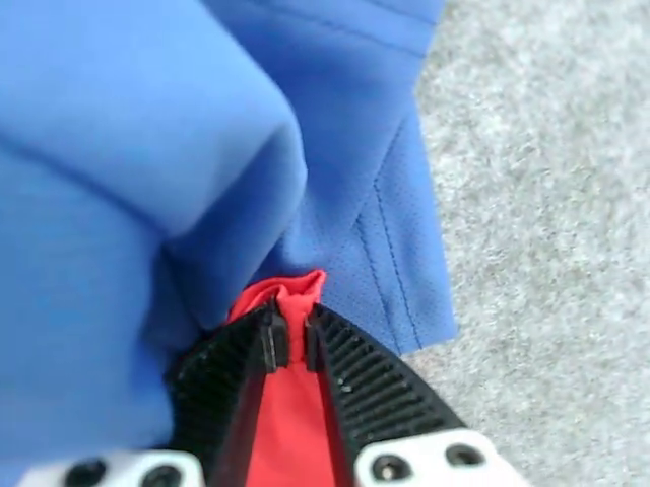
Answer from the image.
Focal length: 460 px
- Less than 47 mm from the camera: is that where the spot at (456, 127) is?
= nope
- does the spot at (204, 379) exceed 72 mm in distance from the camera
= yep
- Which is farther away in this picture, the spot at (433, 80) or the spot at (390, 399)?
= spot at (433, 80)
